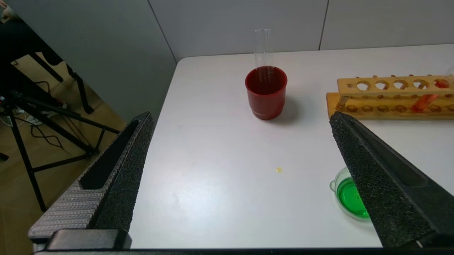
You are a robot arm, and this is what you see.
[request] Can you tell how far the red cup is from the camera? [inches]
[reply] The camera is 17.6 inches from the red cup.
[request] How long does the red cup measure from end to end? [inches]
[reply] It comes to about 4.4 inches.
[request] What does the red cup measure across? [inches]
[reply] That'd be about 2.9 inches.
